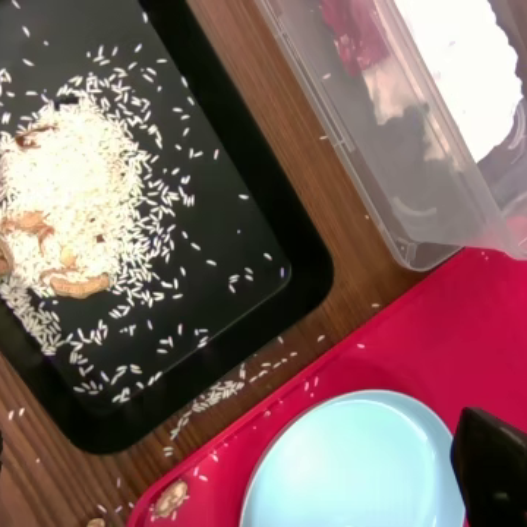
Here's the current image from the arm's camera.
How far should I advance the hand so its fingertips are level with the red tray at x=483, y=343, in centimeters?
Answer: 24.9 centimeters more.
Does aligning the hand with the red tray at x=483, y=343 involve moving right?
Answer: yes
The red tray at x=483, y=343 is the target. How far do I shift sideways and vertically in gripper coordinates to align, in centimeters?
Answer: The gripper should go 21.1 centimeters right and 15.6 centimeters down.
